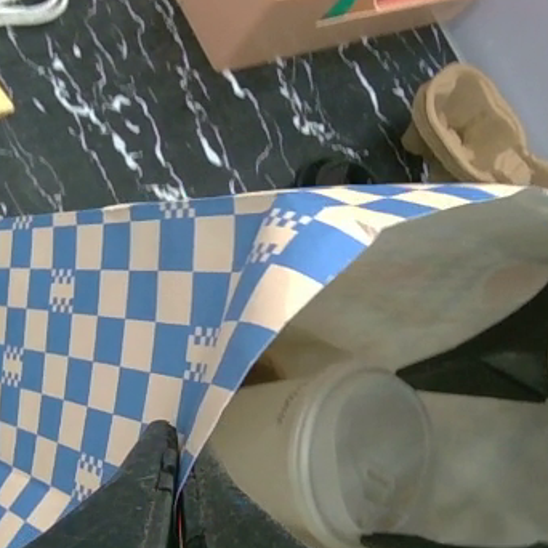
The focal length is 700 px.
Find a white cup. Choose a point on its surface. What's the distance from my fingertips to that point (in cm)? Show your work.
Where the fingertips would meet: pixel (176, 440), depth ≈ 14.9 cm
White cup: pixel (321, 443), depth ≈ 30.3 cm
Forward = object depth - fingertip depth = 30.3 - 14.9 = 15.4 cm
Right of the fingertips ≈ 6.1 cm
Down from the fingertips ≈ 2.0 cm
Total distance = √(forward² + right² + down²) = √(15.4² + 6.1² + 2.0²) = 16.7 cm
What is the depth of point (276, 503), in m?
0.308
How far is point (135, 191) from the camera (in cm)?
49.7
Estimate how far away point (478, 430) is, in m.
0.318
